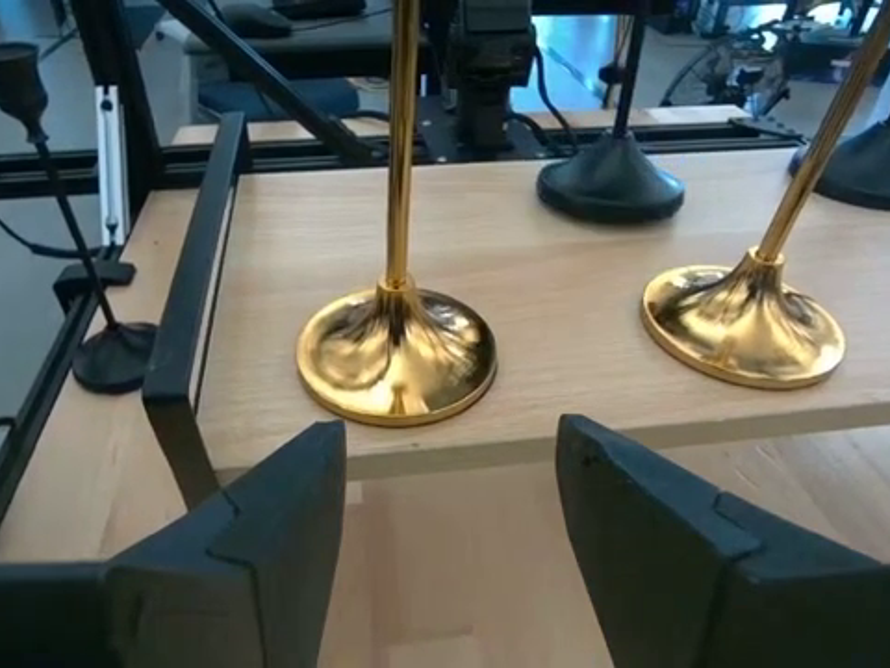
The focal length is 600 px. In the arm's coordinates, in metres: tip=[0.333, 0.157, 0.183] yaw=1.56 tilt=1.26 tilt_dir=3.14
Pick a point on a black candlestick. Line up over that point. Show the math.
Black candlestick: pixel (112, 359)
Spot straight below the gripper: (448, 598)
Gap right in the image ≈ -0.219 m
Gap up in the image ≈ 0.250 m
Image right, in the arm's axes = (cos(yaw), sin(yaw)) = (cos(1.56), sin(1.56)) = (0.011, 1.000)
Image up, in the arm's axes = (-sin(yaw), cos(yaw)) = (-1.000, 0.011)
Move = gap right · image right + gap up · image up = -0.219 · (0.011, 1.000) + 0.250 · (-1.000, 0.011) = (-0.252, -0.216) m
New position = tip + move = (0.333, 0.157) + (-0.252, -0.216) = (0.081, -0.059) m
Length of the move = √((-0.252)² + (-0.216)²) = 0.332 m
Lined up to begin with (within 0.02 m)? 0.332 ≥ 0.02, so no
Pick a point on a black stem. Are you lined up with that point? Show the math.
Black stem: pixel (112, 321)
Spot straight below the gripper: (448, 598)
Gap right in the image ≈ -0.219 m
Gap up in the image ≈ 0.267 m
Image right, in the arm's axes = (cos(yaw), sin(yaw)) = (cos(1.56), sin(1.56)) = (0.011, 1.000)
Image up, in the arm's axes = (-sin(yaw), cos(yaw)) = (-1.000, 0.011)
Move = gap right · image right + gap up · image up = -0.219 · (0.011, 1.000) + 0.267 · (-1.000, 0.011) = (-0.269, -0.216) m
New position = tip + move = (0.333, 0.157) + (-0.269, -0.216) = (0.064, -0.059) m
Length of the move = √((-0.269)² + (-0.216)²) = 0.345 m
Lined up (within 0.02 m)? 0.345 ≥ 0.02, so no
